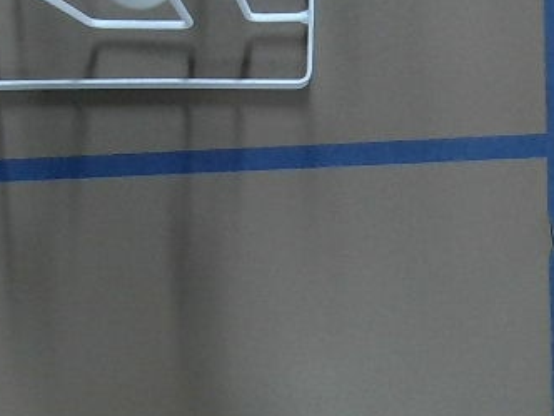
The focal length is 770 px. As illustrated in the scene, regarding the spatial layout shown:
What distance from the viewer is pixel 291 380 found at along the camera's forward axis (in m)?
0.332

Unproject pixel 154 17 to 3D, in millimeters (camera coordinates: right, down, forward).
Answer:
(-52, -81, 327)

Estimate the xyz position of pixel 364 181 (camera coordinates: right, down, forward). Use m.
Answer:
(0.037, -0.011, 0.331)

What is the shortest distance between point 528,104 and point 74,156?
19.3cm

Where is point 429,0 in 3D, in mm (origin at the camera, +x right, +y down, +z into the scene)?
(63, -86, 329)

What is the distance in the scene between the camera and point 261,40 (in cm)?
32.8

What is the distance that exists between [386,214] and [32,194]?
153 millimetres

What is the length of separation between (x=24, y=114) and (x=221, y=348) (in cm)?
13.2

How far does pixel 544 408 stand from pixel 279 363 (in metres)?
0.113

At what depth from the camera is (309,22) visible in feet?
1.057

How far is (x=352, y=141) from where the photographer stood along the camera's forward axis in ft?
1.083

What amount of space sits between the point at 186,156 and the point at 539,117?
149mm

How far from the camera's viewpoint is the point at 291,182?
0.330 m

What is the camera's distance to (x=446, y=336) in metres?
0.332

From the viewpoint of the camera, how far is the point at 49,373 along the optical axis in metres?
0.331

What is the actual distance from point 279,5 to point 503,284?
0.151 m

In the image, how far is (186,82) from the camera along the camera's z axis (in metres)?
0.320

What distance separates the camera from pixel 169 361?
0.331 meters
